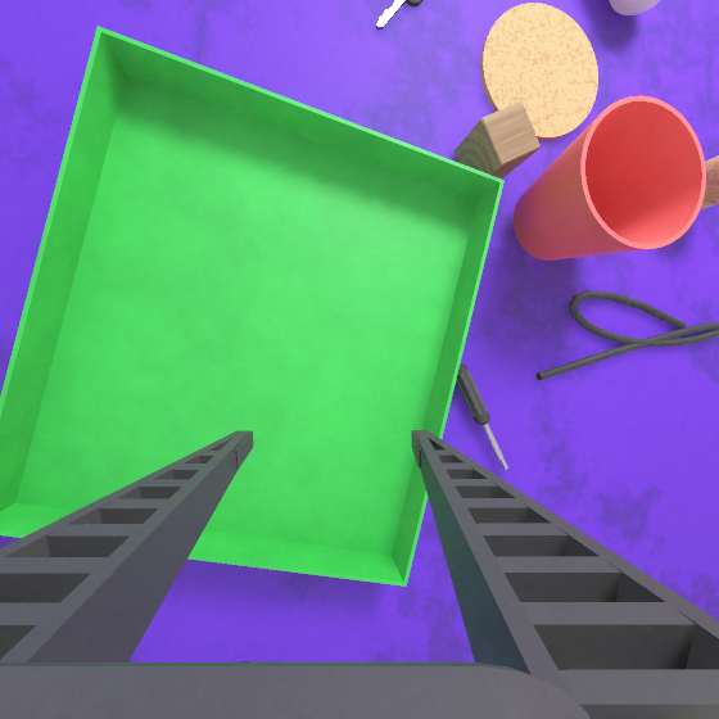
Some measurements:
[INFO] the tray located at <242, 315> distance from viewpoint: 24.6 centimeters
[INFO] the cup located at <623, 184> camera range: 25.8 centimeters
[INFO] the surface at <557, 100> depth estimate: 28.6 centimeters
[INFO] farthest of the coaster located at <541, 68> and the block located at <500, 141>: the coaster
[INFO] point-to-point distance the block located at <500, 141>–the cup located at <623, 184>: 10.2 centimeters
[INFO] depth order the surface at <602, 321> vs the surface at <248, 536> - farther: the surface at <602, 321>
